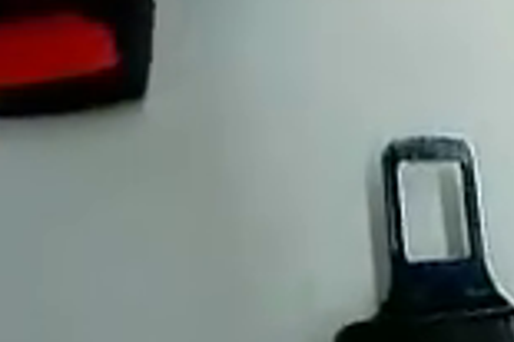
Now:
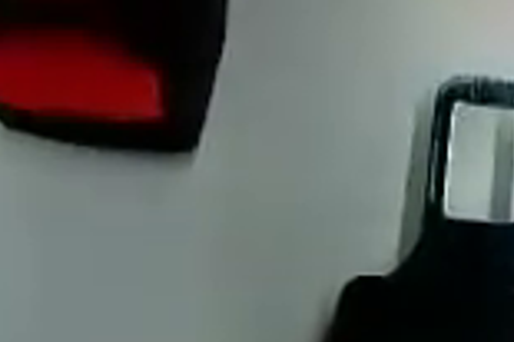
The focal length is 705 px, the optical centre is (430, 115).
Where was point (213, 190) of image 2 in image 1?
[166, 134]
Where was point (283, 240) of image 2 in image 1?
[228, 160]
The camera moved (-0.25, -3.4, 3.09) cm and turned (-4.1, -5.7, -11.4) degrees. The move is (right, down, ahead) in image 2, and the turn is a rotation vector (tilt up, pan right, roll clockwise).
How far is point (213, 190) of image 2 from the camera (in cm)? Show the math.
In image 1: (166, 134)
Lens distortion: too large to triangulate
Estimated depth ≈ 13.8 cm
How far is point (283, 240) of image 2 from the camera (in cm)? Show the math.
In image 1: (228, 160)
Lens distortion: too large to triangulate
Estimated depth ≈ 13.6 cm
